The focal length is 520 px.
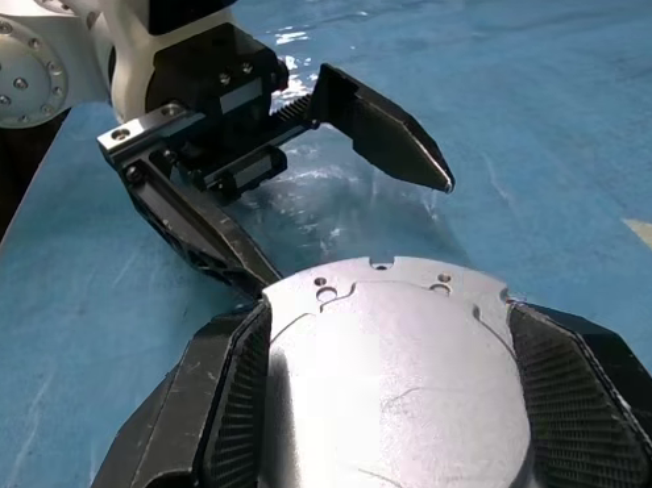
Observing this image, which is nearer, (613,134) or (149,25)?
(149,25)

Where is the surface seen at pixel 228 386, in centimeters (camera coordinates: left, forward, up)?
(1.4, 7.3, -2.0)

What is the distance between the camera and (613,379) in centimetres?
7.0

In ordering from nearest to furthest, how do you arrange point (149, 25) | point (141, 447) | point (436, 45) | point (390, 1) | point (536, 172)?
point (141, 447)
point (149, 25)
point (536, 172)
point (436, 45)
point (390, 1)

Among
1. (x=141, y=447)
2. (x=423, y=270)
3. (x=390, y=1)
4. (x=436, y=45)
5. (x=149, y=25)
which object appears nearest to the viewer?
(x=141, y=447)

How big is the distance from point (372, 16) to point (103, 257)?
0.345 meters

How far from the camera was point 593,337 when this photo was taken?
0.079m

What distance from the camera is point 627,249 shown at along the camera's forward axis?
21.5 centimetres

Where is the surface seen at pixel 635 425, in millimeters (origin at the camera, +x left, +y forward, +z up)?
(-39, 62, -23)

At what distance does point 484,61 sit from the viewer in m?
0.376

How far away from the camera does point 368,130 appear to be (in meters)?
0.219

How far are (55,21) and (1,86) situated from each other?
0.129ft

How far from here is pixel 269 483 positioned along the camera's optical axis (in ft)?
0.273

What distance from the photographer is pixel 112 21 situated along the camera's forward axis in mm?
193

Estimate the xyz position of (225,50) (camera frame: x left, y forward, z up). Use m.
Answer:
(0.038, 0.199, 0.073)

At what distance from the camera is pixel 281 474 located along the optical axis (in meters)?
0.084

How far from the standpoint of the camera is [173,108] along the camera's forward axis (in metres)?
0.191

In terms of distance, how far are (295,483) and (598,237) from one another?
0.192 meters

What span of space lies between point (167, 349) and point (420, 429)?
146mm

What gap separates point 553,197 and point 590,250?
0.039 m

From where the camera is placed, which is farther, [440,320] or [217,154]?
[217,154]

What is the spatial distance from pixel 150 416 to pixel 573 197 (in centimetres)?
23.3

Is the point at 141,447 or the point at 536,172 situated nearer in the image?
the point at 141,447
